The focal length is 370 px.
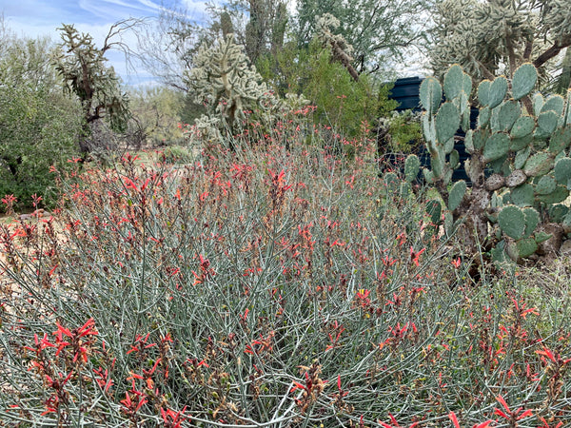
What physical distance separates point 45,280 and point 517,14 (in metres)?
7.99

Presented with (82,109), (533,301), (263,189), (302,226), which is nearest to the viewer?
(302,226)

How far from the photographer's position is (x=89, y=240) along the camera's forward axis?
243 cm

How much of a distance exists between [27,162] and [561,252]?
8.74 metres

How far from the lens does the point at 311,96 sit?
25.9 ft

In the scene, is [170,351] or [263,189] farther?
[263,189]

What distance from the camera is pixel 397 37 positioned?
1509cm

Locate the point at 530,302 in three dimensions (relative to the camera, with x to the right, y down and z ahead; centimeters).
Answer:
(184, 67, 276)

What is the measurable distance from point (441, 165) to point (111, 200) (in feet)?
11.1

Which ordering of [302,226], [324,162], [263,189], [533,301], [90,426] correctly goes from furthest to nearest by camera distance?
1. [324,162]
2. [263,189]
3. [533,301]
4. [302,226]
5. [90,426]

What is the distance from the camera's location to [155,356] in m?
1.88

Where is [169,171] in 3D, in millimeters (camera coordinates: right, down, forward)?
(-1208, -443, 3844)

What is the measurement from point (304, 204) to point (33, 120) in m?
7.77

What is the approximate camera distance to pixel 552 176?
3.64m

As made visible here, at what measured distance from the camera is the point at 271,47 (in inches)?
565

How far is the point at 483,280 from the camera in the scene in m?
2.03

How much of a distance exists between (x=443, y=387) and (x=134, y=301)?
1.58m

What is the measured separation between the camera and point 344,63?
10.7 metres

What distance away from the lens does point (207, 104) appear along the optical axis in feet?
24.6

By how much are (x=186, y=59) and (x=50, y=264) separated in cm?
1544

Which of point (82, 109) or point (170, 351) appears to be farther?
point (82, 109)

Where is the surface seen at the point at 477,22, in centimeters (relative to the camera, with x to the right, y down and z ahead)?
(365, -365, 700)

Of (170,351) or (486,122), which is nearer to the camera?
(170,351)
